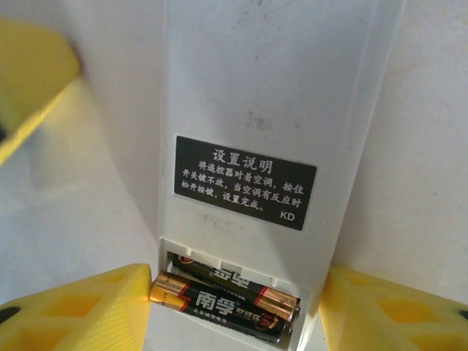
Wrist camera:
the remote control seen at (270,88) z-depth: 6.3 centimeters.
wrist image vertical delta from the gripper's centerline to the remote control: Up by 6.1 centimeters.
